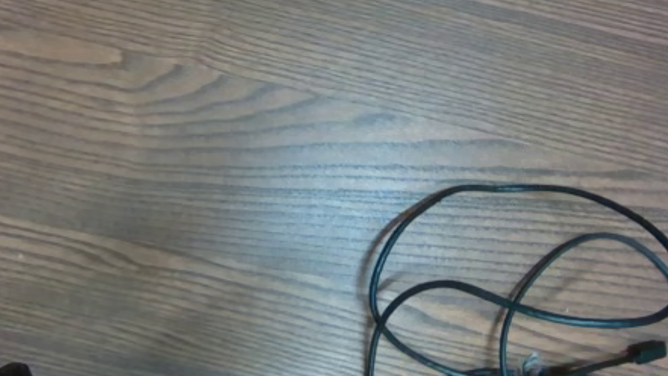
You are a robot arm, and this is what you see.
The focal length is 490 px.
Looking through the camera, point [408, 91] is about thirty-five centimetres away.
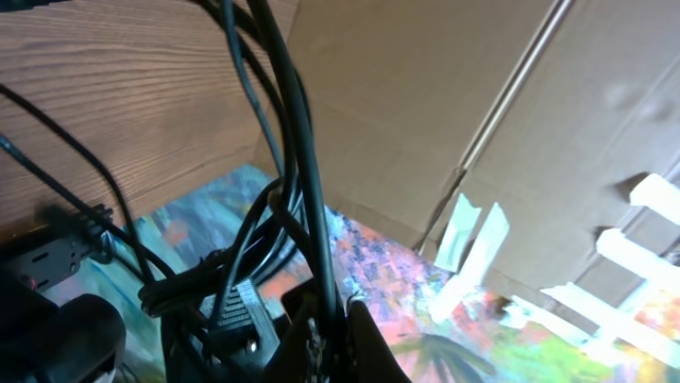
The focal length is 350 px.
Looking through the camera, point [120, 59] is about thirty-seven centimetres away.
